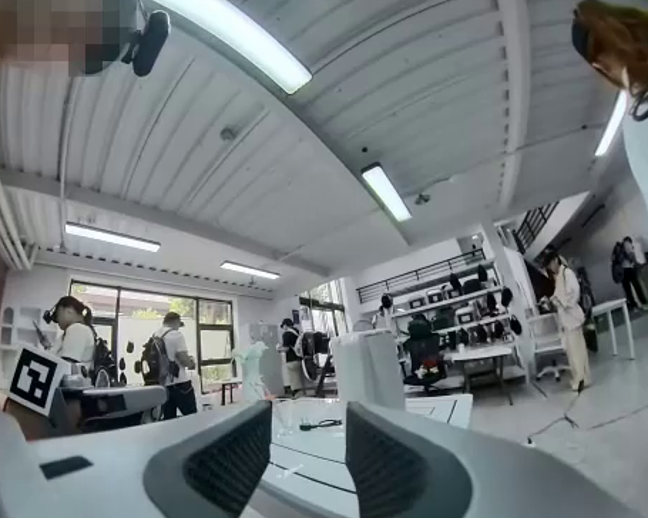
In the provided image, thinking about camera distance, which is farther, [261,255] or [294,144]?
[261,255]

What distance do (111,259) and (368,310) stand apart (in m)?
5.642

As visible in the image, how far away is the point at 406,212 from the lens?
2.633 metres

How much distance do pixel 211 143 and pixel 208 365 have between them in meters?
4.301

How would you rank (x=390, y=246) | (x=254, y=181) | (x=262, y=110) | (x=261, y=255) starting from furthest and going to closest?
(x=390, y=246)
(x=261, y=255)
(x=254, y=181)
(x=262, y=110)

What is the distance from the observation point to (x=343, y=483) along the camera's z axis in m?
0.236

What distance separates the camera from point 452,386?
244.6 centimetres

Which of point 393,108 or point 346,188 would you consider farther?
point 346,188

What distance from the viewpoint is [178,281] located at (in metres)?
3.867

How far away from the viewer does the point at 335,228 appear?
3.484 m

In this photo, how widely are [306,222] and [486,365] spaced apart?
315.1 centimetres

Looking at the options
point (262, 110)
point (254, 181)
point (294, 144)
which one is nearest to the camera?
point (262, 110)

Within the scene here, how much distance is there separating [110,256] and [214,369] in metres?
3.142

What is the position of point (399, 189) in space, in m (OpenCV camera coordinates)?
(1.013, -0.943, 2.866)

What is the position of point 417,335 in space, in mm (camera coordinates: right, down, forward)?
(1439, 1105, 3003)

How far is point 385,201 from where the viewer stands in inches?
95.16

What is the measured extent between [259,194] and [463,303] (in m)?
3.339

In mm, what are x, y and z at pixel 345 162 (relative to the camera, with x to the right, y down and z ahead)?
(231, -1015, 2245)

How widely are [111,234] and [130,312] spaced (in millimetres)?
2235

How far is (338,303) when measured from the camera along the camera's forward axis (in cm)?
544.7

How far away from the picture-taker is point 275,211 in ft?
9.369

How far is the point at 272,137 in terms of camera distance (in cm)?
188.0
